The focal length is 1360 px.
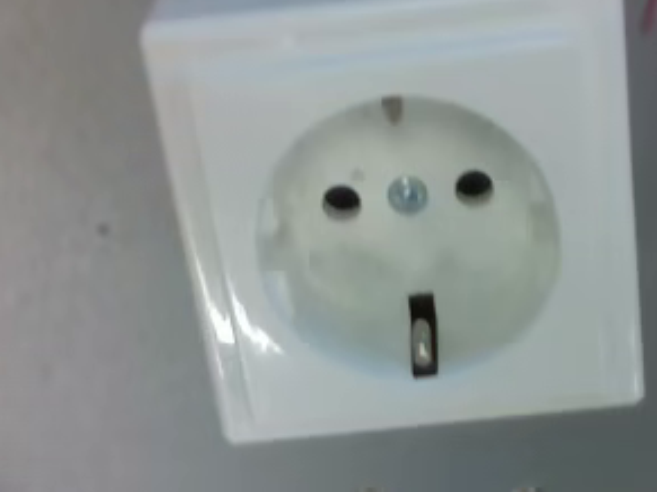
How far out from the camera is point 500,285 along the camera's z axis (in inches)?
7.53

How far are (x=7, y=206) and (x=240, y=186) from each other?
0.072 metres

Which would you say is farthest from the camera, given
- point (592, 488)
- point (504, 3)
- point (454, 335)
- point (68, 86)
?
point (592, 488)

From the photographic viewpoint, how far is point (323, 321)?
190mm

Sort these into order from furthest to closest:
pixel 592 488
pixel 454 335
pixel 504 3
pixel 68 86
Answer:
pixel 592 488 → pixel 68 86 → pixel 454 335 → pixel 504 3

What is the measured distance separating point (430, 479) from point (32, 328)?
0.077 metres

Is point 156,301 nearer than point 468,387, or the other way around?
point 468,387

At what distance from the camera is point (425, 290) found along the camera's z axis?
199 mm

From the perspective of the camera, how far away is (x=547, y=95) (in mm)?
170

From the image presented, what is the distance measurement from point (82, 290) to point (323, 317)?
0.065m

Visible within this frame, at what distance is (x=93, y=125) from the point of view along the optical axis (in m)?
0.229

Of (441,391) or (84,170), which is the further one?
(84,170)

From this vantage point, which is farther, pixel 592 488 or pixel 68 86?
pixel 592 488

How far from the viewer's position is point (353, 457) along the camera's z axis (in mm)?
251

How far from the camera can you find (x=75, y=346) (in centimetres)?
24.5

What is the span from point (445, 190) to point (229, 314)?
3.5 centimetres

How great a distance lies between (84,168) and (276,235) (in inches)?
2.29

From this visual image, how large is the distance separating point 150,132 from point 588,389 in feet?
0.284

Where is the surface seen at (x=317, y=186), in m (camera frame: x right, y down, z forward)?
(-0.002, -0.008, 0.191)

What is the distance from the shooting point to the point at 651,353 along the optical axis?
239mm

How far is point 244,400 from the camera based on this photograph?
0.190 meters

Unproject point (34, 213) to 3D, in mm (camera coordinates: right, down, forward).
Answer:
(-49, -5, 236)

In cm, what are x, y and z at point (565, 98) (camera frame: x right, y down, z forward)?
(3.0, -1.9, 17.0)
